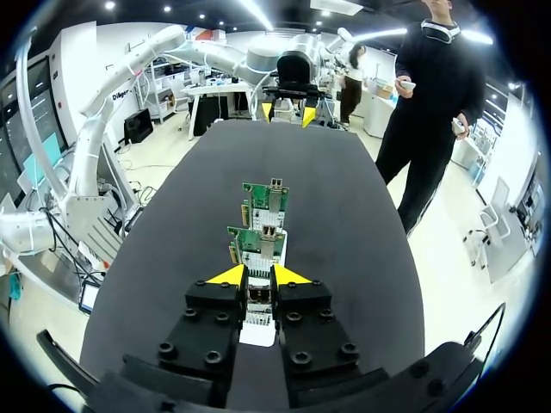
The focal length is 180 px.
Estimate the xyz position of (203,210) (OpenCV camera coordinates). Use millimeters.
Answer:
(-144, 23, 412)

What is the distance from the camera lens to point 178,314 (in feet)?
0.791

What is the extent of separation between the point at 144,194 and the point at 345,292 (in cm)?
193.4

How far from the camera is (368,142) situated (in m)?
2.454

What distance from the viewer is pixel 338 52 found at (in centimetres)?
159.2

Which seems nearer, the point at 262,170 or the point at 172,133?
the point at 262,170

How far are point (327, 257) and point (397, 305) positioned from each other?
0.181 m

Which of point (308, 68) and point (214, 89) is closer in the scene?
point (308, 68)

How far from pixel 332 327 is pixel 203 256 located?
1.021ft

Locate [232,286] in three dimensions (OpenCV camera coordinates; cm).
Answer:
(-1.6, 4.3, 8.3)

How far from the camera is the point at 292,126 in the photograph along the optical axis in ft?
2.463

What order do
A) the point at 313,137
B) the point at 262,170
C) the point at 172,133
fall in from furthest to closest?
the point at 172,133 > the point at 313,137 > the point at 262,170

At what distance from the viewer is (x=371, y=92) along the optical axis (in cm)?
231.8

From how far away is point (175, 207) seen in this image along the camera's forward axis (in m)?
0.418

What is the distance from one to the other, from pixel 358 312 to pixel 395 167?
0.976 m

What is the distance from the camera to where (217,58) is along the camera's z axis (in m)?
0.454

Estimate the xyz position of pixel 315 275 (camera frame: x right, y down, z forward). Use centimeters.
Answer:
(9.0, 13.5, 29.8)

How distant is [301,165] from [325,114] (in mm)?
2239

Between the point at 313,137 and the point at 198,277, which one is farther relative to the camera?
the point at 313,137

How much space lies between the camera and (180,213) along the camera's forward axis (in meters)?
0.404

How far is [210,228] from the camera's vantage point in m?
0.376

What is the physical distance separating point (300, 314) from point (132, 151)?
327.9 centimetres

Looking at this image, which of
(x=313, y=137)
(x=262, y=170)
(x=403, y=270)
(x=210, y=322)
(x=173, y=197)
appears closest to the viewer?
(x=210, y=322)
